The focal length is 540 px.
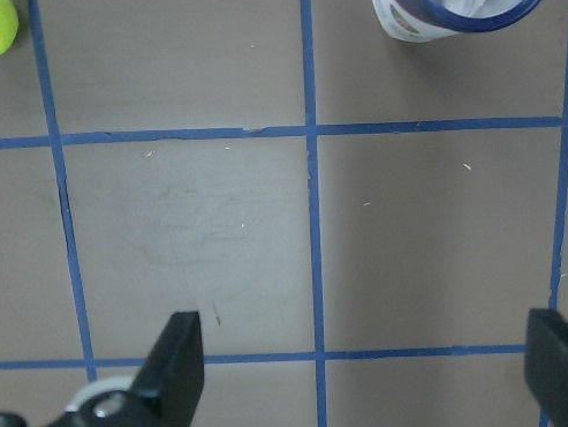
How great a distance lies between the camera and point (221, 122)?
49.7 cm

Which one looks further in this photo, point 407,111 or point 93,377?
point 93,377

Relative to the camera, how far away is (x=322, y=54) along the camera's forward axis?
1.553 feet

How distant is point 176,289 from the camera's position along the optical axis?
549 mm

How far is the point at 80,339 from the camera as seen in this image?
1.877 ft

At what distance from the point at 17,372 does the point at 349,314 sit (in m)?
0.348

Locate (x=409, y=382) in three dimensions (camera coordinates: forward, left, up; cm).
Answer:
(56.5, -13.1, -17.6)

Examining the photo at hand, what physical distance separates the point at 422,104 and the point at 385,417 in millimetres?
331

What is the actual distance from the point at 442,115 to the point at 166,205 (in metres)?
0.273

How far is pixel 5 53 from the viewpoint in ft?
1.611

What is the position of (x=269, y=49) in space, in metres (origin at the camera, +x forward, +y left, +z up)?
(0.475, 0.013, 0.146)

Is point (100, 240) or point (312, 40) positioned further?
point (100, 240)

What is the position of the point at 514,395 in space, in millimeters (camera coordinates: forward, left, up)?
(563, -244, -192)

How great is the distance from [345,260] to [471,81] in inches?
8.12

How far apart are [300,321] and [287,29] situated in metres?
0.283

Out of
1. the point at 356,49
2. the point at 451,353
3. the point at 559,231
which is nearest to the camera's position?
the point at 356,49

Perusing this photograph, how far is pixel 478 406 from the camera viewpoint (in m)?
0.569

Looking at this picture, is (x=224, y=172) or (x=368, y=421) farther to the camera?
(x=368, y=421)

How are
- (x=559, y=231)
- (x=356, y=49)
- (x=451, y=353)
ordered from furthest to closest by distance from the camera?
1. (x=451, y=353)
2. (x=559, y=231)
3. (x=356, y=49)

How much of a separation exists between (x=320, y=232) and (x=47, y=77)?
0.286m

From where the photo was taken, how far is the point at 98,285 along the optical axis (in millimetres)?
553

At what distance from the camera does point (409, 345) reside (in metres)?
0.553

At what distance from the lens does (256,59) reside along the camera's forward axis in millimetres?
478
